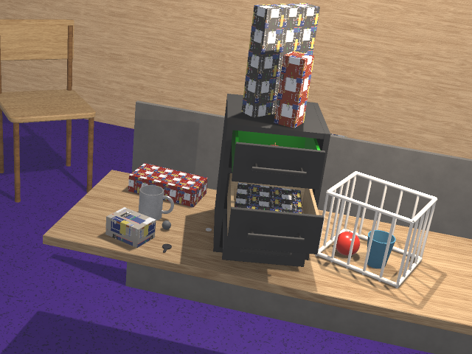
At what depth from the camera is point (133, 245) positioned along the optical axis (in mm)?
1930

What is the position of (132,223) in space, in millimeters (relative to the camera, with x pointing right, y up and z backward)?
(-295, -133, -1929)

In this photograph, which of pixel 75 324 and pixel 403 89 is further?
pixel 403 89

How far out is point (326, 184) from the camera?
2.522m

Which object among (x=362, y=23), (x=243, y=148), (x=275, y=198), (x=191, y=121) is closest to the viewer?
(x=243, y=148)

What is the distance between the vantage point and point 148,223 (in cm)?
194.1

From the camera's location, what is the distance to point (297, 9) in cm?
182.9

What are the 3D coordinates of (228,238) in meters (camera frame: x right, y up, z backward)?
(-0.018, -0.154, -1.694)

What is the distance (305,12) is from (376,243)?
677mm

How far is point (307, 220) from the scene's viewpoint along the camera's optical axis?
1.676 m

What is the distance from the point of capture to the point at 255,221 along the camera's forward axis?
1.676 m

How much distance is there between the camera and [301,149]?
5.700 feet

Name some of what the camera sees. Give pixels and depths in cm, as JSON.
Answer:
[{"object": "box", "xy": [130, 227], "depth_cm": 191.5}]

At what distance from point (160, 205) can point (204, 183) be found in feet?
0.760

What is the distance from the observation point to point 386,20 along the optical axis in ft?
12.957

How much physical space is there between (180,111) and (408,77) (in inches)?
77.60

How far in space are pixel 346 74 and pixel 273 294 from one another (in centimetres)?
183.9

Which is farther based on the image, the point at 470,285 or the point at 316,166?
the point at 470,285
